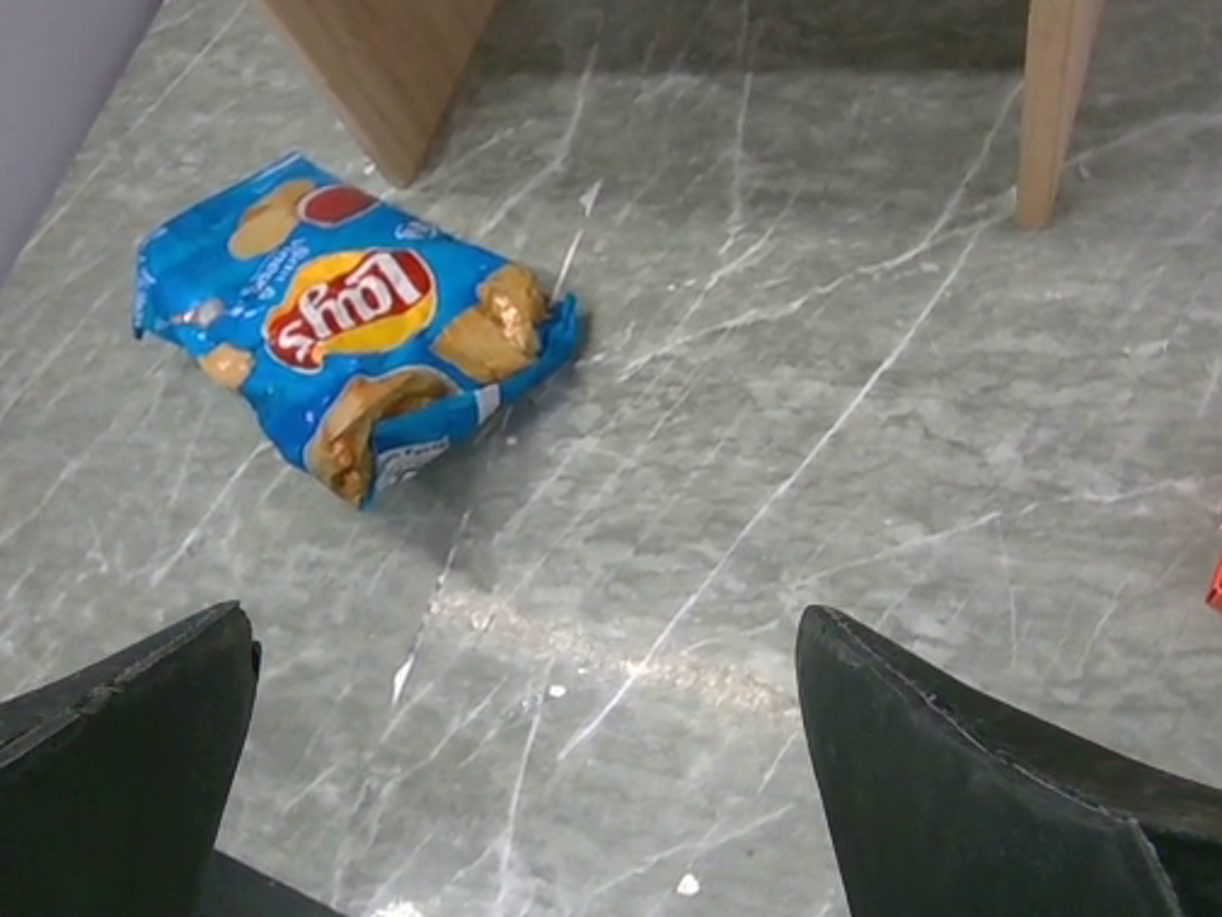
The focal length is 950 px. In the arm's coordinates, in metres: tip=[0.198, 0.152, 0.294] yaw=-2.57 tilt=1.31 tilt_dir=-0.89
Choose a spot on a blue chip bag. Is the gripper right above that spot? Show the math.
Blue chip bag: pixel (373, 335)
Spot straight below the gripper: (816, 814)
Offset right in the picture ≈ -0.197 m
Offset up in the picture ≈ 0.245 m
Picture right, in the arm's axes = (cos(yaw), sin(yaw)) = (cos(-2.57), sin(-2.57)) = (-0.841, -0.541)
Picture up, in the arm's axes = (-sin(yaw), cos(yaw)) = (0.541, -0.841)
Move = offset right × picture right + offset up × picture up = -0.197 × (-0.841, -0.541) + 0.245 × (0.541, -0.841) = (0.298, -0.099) m
Goal = tip + move = (0.198, 0.152) + (0.298, -0.099) = (0.496, 0.053) m
Length of the move = √(0.298² + (-0.099)²) = 0.314 m
Lined up (within 0.02 m)? 0.314 ≥ 0.02, so no
